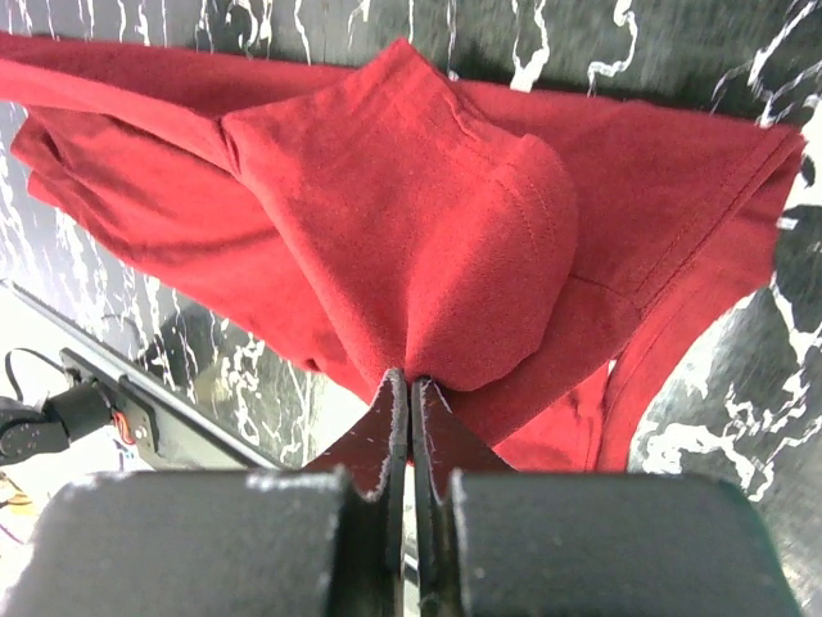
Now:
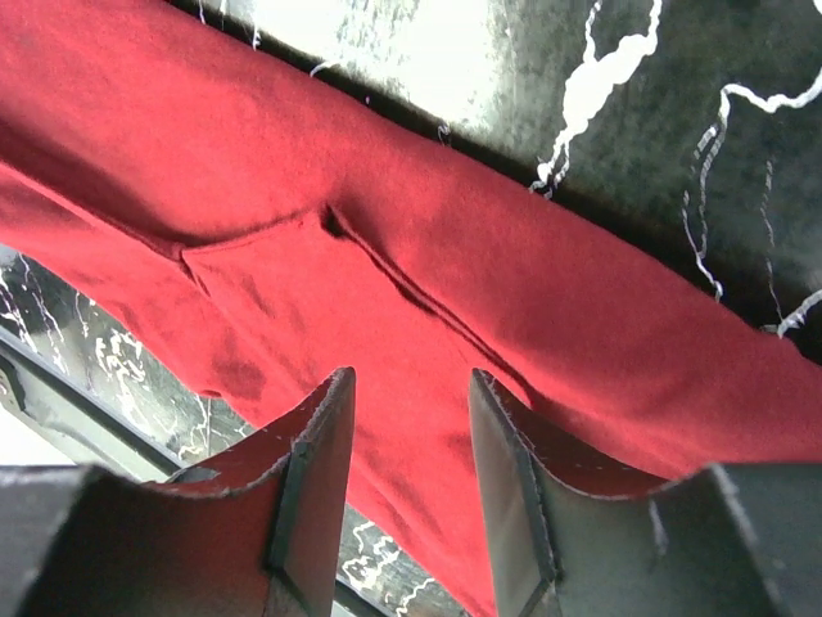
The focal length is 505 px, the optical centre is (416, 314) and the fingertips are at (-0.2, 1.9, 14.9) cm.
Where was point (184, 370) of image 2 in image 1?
[291, 348]
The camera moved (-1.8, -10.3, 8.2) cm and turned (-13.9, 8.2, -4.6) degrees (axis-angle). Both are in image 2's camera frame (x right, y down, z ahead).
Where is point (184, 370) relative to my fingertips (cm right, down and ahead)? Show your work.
In image 1: (291, 348)
Lens distortion: small
Corrected for the turn = (291, 348) rotated by (13.9, -8.2, 4.6) degrees = (210, 209)
Disparity in y = 209 - 370 = -161 px
Pixels from centre = 209 - 314 = -105 px
Depth = (focal length * move down - pixels from centre * move ahead) / disparity = (505 * (-10.3) - (-105) * 8.2) / (-161) = (-5201.5 - (-861)) / (-161) = -4340.5 / (-161) = 27.0 cm
Right of the camera = (x - centre x) * depth / focal length = (184 - 416) * 27.0 / 505 = -12.4 cm
Down from the camera = (y - centre y) * depth / focal length = (370 - 314) * 27.0 / 505 = 3.0 cm
From the fingertips = (right, down, depth) - fingertips = (-12.4, 3.0, 27.0) - (-0.2, 1.9, 14.9) = (-12.2, 1.1, 12.1) cm
Would the fingertips close on that exact spot? no
